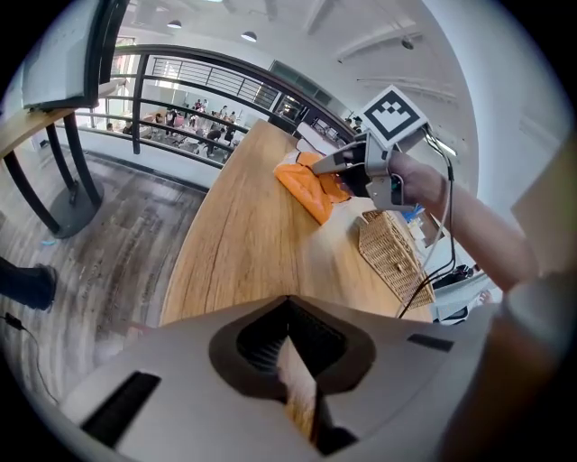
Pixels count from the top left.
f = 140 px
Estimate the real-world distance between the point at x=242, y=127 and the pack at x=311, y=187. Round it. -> approx 89 cm
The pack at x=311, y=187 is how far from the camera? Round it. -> It's roughly 26 cm from the lens.
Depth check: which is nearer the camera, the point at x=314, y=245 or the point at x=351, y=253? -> The point at x=314, y=245 sits closer.
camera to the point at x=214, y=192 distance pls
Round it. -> It's 18 cm away.
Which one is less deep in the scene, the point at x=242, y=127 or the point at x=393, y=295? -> Pretty sure it's the point at x=393, y=295.
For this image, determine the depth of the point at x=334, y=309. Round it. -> Roughly 8 cm from the viewpoint.
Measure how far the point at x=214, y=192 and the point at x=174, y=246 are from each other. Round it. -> 83 cm or so.
